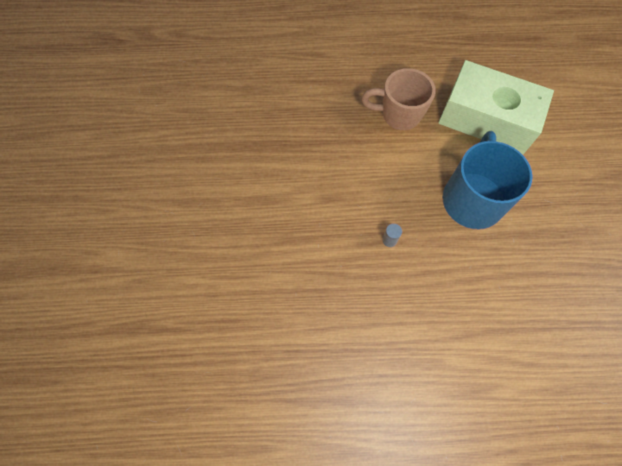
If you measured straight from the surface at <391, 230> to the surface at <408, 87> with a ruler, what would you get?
244 mm
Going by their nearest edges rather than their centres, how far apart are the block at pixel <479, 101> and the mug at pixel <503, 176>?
28 mm
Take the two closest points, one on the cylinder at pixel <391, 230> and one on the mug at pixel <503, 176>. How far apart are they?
85 mm
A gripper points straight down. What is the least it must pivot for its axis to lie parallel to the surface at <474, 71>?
90 degrees
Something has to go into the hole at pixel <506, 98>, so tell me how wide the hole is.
41 mm
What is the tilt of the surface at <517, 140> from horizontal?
90 degrees
